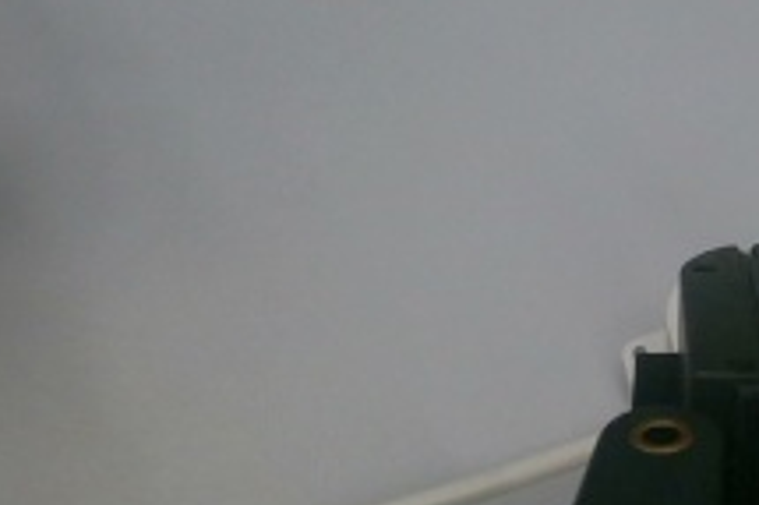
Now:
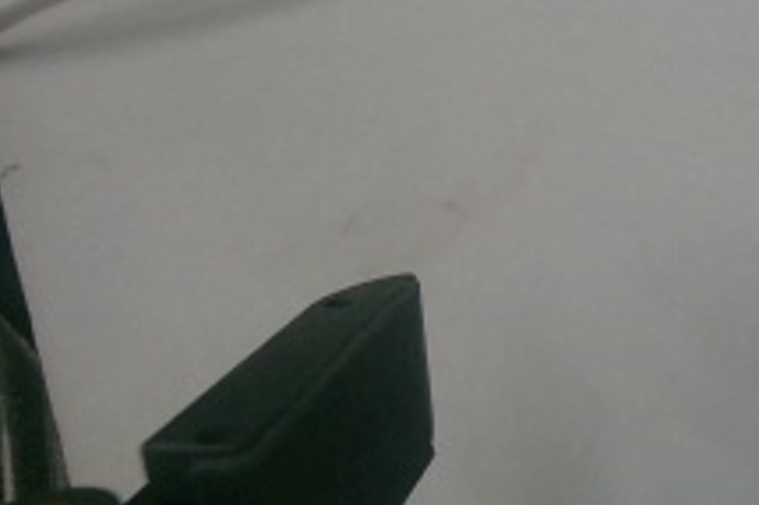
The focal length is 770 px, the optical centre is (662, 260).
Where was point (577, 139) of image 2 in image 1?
out of view
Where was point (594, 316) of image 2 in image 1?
out of view
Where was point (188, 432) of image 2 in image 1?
on the gripper
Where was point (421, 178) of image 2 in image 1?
out of view
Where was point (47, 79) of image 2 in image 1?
out of view
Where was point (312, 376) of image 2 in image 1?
on the gripper
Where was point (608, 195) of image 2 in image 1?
out of view
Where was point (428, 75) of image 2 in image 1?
out of view
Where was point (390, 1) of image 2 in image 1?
out of view
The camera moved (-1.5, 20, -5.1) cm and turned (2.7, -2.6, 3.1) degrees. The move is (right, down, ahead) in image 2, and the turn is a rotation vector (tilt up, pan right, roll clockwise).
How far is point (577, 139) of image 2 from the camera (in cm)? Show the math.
In image 1: out of view, so can't triangulate
Estimated depth ≈ 18.1 cm
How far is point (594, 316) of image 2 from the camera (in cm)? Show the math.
In image 1: out of view, so can't triangulate
Estimated depth ≈ 15.0 cm
